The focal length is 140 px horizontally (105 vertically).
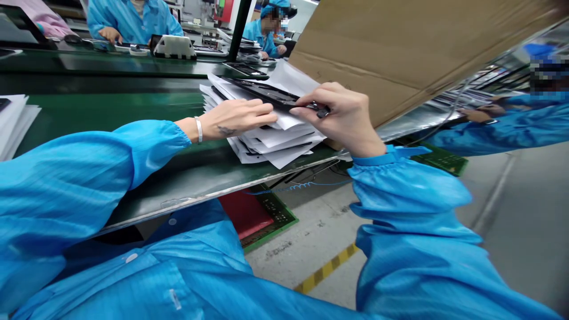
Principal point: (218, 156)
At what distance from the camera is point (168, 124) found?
0.176 meters

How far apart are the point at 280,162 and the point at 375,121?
0.736ft

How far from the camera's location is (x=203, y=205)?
420 mm

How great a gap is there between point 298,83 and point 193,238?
0.554 m

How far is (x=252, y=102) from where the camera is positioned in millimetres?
209

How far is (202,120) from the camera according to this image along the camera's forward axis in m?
0.222

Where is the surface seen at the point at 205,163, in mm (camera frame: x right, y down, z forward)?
(-28, 20, 301)

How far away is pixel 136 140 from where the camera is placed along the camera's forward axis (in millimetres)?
143

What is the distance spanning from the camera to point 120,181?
169 mm

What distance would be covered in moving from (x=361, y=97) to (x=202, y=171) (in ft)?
0.887

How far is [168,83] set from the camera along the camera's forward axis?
1.243 meters

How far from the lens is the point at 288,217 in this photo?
2.509ft

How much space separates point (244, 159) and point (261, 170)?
1.88 inches

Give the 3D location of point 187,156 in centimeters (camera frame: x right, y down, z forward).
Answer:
(-6.9, -0.1, 31.1)

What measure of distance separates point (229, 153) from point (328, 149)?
30.3 centimetres

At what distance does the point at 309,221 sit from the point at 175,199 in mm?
1105

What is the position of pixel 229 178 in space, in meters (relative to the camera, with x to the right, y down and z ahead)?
(0.021, 0.056, 0.275)

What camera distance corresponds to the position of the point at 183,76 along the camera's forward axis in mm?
1235
